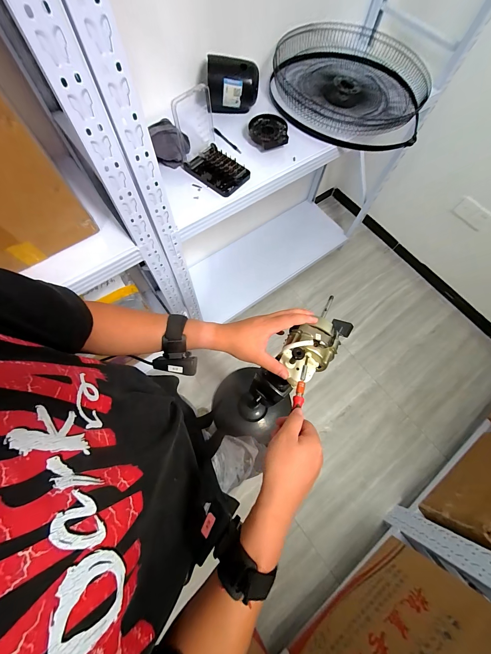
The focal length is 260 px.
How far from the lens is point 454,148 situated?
1.305 m

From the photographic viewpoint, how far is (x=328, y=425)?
136.8 cm

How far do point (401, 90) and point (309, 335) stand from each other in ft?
3.692

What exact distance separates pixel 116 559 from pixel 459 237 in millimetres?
2082

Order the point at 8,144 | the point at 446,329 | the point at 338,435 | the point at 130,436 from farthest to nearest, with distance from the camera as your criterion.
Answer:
the point at 446,329 → the point at 338,435 → the point at 8,144 → the point at 130,436

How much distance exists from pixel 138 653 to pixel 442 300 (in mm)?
2110

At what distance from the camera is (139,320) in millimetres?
386

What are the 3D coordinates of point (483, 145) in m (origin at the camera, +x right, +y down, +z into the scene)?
(1.167, -0.894, 1.256)

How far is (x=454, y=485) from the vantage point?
108.4 centimetres

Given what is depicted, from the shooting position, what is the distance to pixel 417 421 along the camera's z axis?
1427mm

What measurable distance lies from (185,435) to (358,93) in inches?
46.76

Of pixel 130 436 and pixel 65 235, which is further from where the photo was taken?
pixel 65 235

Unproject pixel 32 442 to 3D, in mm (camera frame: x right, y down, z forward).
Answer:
(-165, 90, 198)

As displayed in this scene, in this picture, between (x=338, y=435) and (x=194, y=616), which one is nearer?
(x=194, y=616)

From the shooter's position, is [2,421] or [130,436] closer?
[2,421]

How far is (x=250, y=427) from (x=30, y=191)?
126.4 centimetres

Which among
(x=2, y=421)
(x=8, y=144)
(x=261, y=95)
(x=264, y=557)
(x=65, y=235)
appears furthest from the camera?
(x=261, y=95)

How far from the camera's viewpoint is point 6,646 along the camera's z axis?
0.440 feet

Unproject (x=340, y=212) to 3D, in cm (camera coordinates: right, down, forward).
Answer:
(72.3, -87.9, 195.5)

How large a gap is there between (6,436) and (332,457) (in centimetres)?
141.4

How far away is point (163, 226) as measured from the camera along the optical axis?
0.617 meters

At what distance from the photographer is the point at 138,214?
55.6cm

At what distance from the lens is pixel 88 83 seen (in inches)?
13.83
